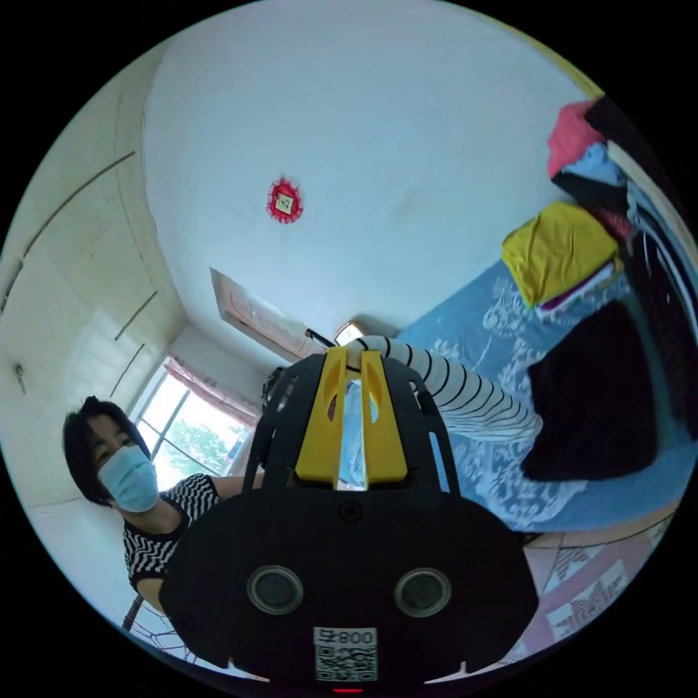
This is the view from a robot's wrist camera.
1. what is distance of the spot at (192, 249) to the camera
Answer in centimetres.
Approximately 184.8 centimetres.
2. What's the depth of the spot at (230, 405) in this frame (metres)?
3.729 metres, roughly.
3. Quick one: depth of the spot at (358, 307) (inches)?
The camera is 67.4 inches from the spot at (358, 307).
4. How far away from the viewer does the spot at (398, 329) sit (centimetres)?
Maybe 171.4 centimetres.
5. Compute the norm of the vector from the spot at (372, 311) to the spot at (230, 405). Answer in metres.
Somewhere around 3.705 metres.
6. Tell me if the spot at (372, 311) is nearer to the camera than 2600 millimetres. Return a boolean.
true
